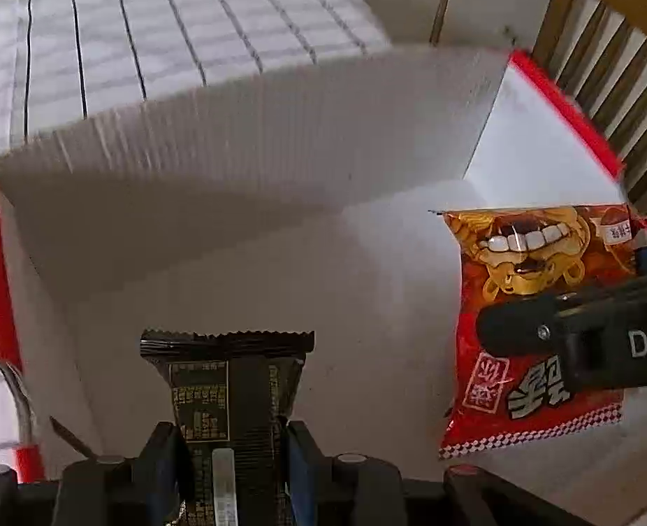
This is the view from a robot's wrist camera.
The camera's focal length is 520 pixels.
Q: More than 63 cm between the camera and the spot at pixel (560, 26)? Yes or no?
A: Yes.
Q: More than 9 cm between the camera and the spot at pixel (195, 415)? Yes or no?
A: Yes.
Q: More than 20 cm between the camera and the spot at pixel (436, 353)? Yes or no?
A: Yes.
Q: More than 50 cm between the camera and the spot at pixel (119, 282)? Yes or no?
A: No.
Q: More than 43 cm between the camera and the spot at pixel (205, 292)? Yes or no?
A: No.
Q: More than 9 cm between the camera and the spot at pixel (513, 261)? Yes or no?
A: Yes.
